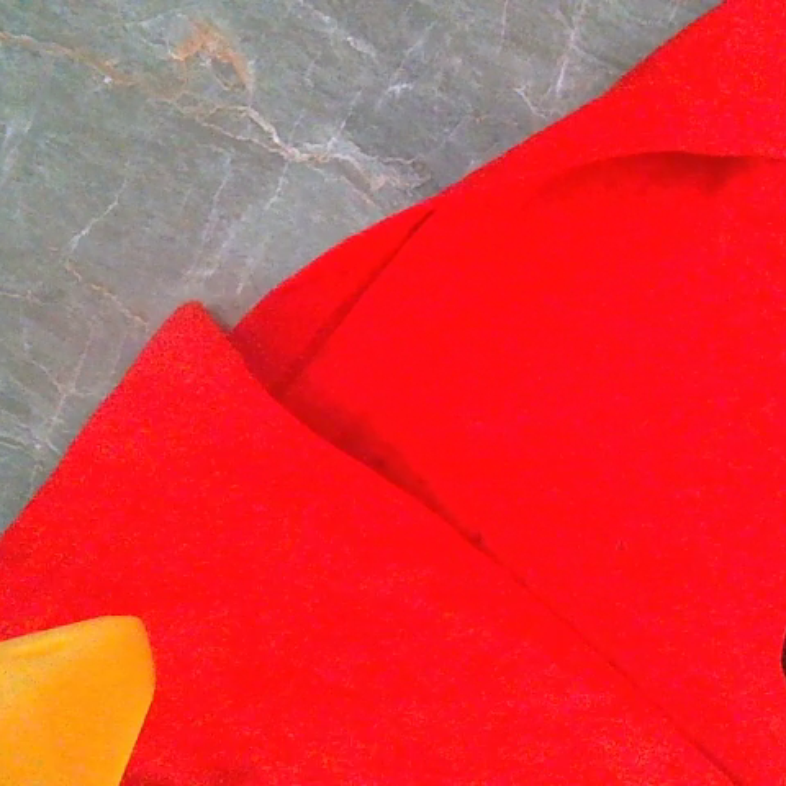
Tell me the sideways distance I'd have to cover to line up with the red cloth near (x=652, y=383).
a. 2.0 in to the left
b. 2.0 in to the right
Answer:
b. 2.0 in to the right
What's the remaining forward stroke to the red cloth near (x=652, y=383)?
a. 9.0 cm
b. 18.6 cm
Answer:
a. 9.0 cm
